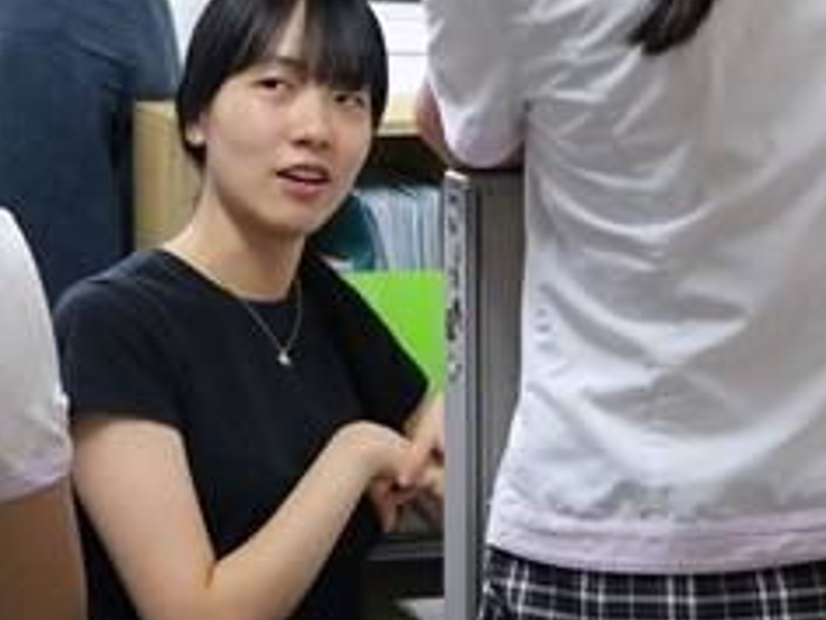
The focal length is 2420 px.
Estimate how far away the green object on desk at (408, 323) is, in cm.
224.2
